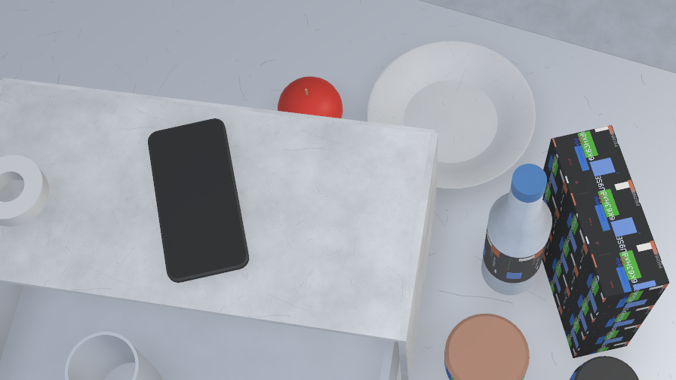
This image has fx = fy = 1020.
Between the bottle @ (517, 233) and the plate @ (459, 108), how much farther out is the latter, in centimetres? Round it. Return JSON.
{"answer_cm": 23}
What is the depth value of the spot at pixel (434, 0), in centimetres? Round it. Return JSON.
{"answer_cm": 237}
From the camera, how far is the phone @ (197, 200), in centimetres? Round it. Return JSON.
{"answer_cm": 97}
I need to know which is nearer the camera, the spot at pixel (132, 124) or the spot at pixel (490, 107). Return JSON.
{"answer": "spot at pixel (132, 124)"}
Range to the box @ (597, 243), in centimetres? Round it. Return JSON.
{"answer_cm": 89}
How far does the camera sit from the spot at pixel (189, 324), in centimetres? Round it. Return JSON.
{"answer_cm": 109}
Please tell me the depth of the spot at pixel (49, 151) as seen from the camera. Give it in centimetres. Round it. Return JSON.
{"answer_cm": 101}
